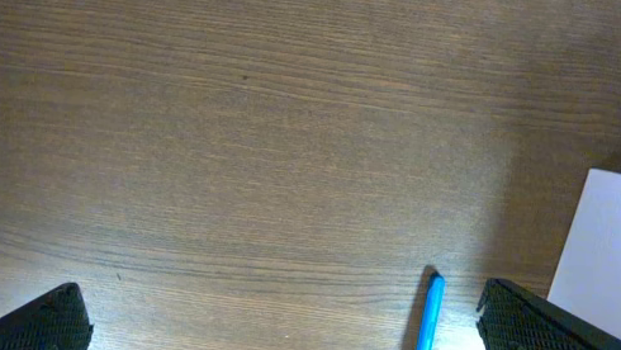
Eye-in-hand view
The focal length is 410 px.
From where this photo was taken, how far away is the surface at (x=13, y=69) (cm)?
32.7 cm from the camera.
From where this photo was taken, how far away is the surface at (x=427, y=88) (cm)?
33.8 cm from the camera.
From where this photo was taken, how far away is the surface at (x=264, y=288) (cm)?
36.0 cm from the camera.
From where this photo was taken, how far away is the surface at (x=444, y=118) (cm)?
34.2 cm from the camera.
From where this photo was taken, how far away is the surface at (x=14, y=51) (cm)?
32.5 cm from the camera.
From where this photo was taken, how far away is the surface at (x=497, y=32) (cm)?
33.2 cm from the camera.
